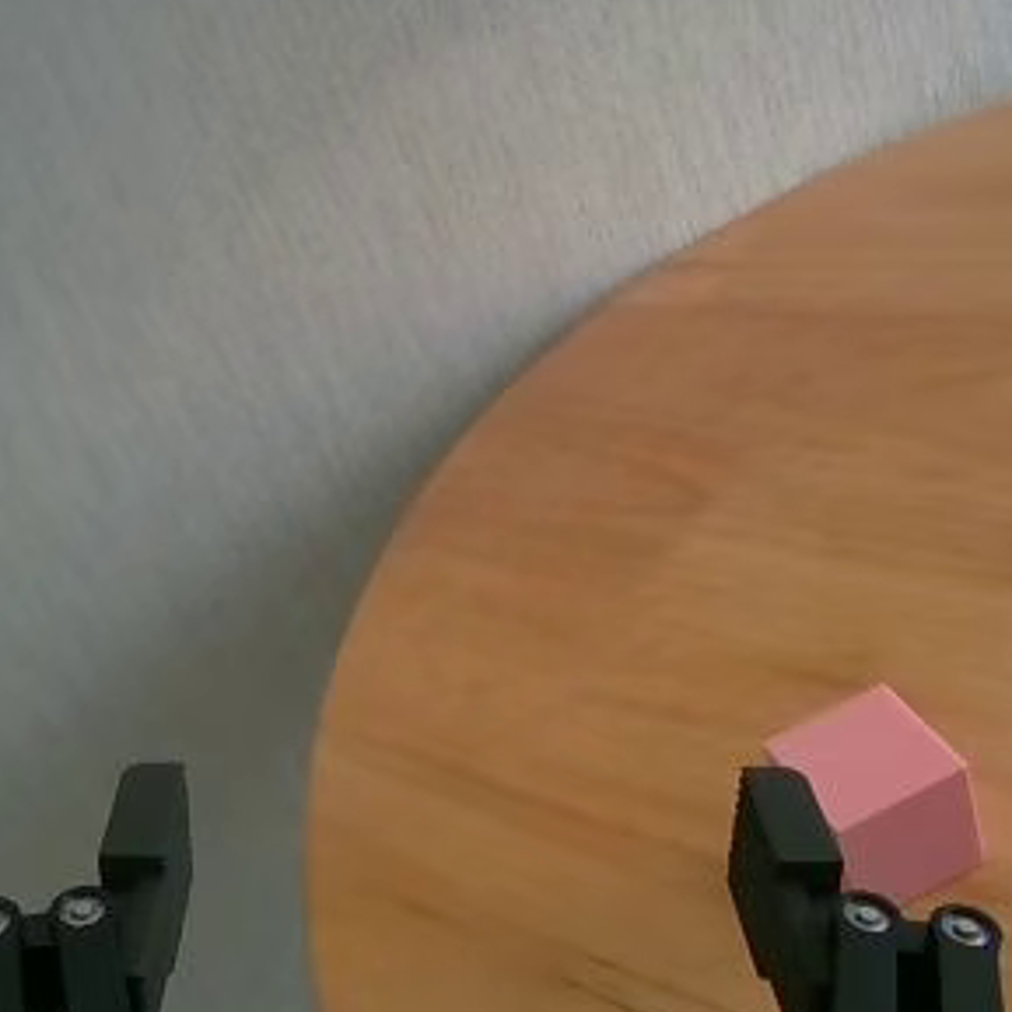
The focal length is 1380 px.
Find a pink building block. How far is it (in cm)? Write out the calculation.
Location: (887, 779)
Edge pixels: (836, 707), (944, 884)
Size in pixels = √((944 - 836)² + (884 - 707)²) = 207 px
Real size ≈ 4.1 cm
Distance = focal length · real size / size in pixels = 1380 · 4.1 / 207 = 27.3 cm
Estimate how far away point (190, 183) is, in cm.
49.0
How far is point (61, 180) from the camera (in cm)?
47.4
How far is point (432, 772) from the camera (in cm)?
37.0
